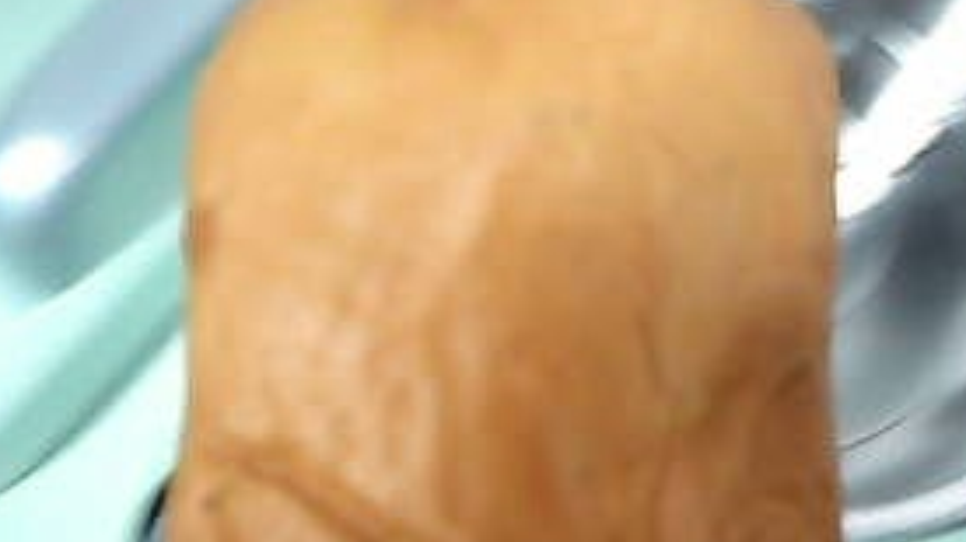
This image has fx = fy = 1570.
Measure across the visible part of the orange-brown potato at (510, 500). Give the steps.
Real size ≈ 4.5 cm
Opposite edges: (171, 484), (838, 516)
Apparent size = sqrt((838 - 171)^2 + (516 - 484)^2) = 668 px
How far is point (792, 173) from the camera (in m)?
0.104
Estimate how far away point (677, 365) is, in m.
0.099
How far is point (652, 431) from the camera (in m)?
0.098
